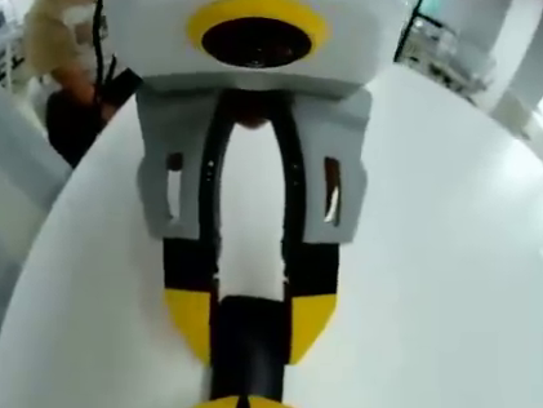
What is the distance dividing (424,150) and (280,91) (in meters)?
0.283

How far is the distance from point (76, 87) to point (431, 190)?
0.961 metres

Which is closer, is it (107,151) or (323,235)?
(323,235)

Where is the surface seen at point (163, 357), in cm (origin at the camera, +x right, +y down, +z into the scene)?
(-5.9, 8.3, 12.4)

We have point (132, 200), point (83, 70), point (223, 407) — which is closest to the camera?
point (223, 407)

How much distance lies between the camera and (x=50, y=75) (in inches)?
23.32

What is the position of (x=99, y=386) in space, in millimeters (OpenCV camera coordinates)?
(-96, 98, 104)

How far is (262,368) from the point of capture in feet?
0.380

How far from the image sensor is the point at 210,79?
0.082 meters

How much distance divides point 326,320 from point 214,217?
6.9cm

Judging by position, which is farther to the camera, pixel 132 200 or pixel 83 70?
pixel 83 70

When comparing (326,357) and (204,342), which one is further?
(326,357)

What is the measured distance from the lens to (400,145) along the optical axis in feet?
0.964

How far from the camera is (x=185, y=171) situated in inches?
3.96

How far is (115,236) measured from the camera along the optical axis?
0.165m

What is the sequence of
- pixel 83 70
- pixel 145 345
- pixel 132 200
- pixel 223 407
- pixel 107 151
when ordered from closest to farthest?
1. pixel 223 407
2. pixel 145 345
3. pixel 132 200
4. pixel 107 151
5. pixel 83 70

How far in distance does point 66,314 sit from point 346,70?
0.624ft

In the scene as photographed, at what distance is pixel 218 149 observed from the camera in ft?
0.360

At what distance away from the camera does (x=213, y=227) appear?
0.364 ft

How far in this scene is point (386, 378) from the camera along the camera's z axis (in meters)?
0.136

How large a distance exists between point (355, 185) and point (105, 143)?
0.228 meters

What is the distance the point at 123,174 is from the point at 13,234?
0.122 m

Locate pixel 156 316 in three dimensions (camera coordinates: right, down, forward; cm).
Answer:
(-6.6, 6.4, 13.8)
